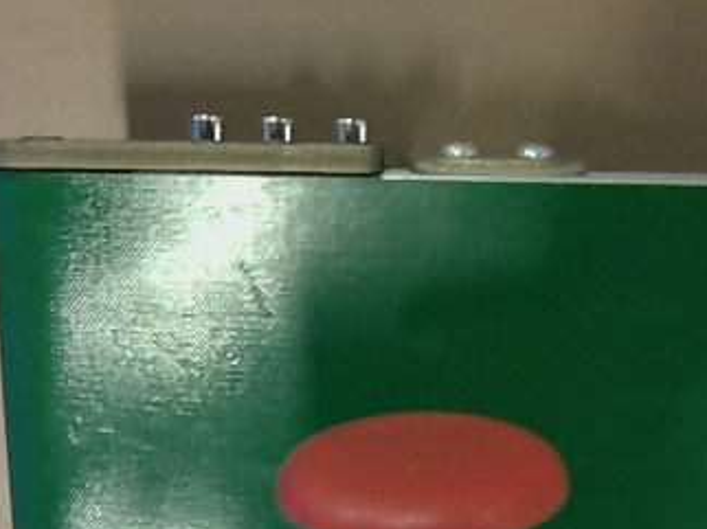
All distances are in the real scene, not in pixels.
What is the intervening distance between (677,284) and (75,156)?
0.119 m

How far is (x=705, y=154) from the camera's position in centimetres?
26.0

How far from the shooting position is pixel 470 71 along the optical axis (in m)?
0.261

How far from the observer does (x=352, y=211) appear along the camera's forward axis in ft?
0.651

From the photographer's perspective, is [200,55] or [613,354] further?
[200,55]

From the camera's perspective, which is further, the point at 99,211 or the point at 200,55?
the point at 200,55

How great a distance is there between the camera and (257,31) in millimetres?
263

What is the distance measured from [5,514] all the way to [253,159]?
15.2 centimetres

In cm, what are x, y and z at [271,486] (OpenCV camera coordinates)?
(-1.7, 4.6, 20.8)

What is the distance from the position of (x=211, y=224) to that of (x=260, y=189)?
0.039ft

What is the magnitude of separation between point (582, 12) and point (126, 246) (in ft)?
0.427

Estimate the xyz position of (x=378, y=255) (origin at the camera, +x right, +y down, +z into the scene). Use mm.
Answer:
(5, -2, 200)

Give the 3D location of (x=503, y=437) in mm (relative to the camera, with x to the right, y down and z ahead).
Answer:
(23, 26, 154)

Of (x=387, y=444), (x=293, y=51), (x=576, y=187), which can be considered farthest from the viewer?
(x=293, y=51)

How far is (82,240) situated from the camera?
0.664 feet

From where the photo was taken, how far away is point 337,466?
0.468 ft

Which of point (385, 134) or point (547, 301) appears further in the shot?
point (385, 134)

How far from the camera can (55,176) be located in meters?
0.200

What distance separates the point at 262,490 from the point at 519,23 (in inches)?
5.22

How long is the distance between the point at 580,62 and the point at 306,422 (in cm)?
11.9

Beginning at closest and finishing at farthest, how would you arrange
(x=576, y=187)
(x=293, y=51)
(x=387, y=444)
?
1. (x=387, y=444)
2. (x=576, y=187)
3. (x=293, y=51)

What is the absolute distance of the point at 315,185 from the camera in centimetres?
19.8

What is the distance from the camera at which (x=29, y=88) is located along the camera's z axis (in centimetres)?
26.9
